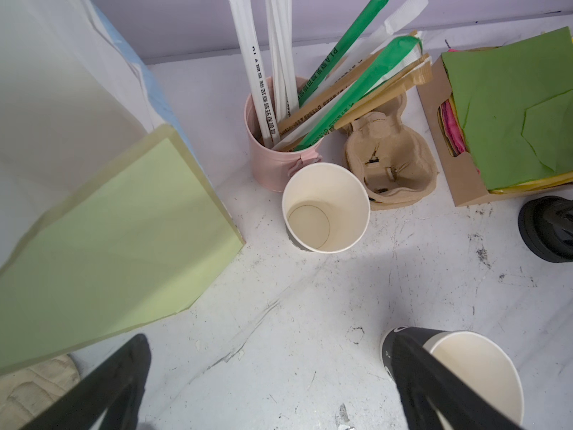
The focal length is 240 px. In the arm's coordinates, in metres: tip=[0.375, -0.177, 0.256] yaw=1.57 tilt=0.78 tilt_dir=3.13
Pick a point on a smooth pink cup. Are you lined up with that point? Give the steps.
Smooth pink cup: pixel (274, 165)
Spot straight below the gripper: (268, 313)
Gap right in the image ≈ 0.006 m
Gap up in the image ≈ 0.152 m
Image right, in the arm's axes = (cos(yaw), sin(yaw)) = (cos(1.57), sin(1.57)) = (0.001, 1.000)
Image up, in the arm's axes = (-sin(yaw), cos(yaw)) = (-1.000, 0.001)
Move = gap right × image right + gap up × image up = 0.006 × (0.001, 1.000) + 0.152 × (-1.000, 0.001) = (-0.152, 0.006) m
Goal = tip + move = (0.375, -0.177) + (-0.152, 0.006) = (0.223, -0.171) m
Distance to move = √((-0.152)² + 0.006²) = 0.152 m
Lined up (within 0.02 m)? 0.152 ≥ 0.02, so no
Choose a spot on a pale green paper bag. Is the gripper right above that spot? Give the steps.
Pale green paper bag: pixel (116, 260)
Spot straight below the gripper: (268, 313)
Gap right in the image ≈ -0.072 m
Gap up in the image ≈ 0.034 m
Image right, in the arm's axes = (cos(yaw), sin(yaw)) = (cos(1.57), sin(1.57)) = (0.001, 1.000)
Image up, in the arm's axes = (-sin(yaw), cos(yaw)) = (-1.000, 0.001)
Move = gap right × image right + gap up × image up = -0.072 × (0.001, 1.000) + 0.034 × (-1.000, 0.001) = (-0.034, -0.072) m
Goal = tip + move = (0.375, -0.177) + (-0.034, -0.072) = (0.341, -0.249) m
Distance to move = √((-0.034)² + (-0.072)²) = 0.080 m
Lined up (within 0.02 m)? 0.080 ≥ 0.02, so no
